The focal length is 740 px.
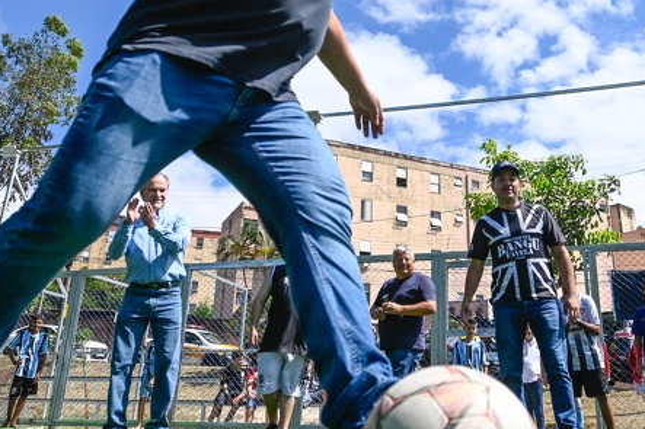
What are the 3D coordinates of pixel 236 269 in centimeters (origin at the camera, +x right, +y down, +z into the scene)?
(-120, 76, 1084)

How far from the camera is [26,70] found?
3017 cm

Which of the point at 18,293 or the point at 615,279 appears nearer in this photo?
the point at 18,293

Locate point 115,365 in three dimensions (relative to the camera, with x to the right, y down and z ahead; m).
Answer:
(-1.74, 1.26, 6.61)

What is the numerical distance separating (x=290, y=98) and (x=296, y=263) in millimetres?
561

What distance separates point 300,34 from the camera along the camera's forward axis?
2.28 meters

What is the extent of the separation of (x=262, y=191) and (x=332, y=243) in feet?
0.85

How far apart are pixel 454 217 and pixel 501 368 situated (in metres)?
51.5

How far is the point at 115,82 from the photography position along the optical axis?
2010mm

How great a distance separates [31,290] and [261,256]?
41050mm

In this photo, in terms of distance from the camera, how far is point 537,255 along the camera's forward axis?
234 inches

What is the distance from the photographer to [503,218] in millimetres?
6231

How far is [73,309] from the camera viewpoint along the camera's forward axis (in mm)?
11167

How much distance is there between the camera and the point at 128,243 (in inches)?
263

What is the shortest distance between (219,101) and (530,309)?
14.3 feet

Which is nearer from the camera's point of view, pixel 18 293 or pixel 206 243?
pixel 18 293

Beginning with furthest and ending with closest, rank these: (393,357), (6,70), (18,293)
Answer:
1. (6,70)
2. (393,357)
3. (18,293)

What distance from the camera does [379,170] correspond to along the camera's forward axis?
179 feet

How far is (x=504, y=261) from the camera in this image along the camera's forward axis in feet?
19.7

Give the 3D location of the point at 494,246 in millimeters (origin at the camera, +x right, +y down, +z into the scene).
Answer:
(1443, 258, 6158)

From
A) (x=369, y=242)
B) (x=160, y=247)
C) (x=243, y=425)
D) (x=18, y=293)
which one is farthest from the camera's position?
(x=369, y=242)

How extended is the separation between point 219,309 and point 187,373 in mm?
1362

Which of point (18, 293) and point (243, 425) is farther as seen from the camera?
point (243, 425)
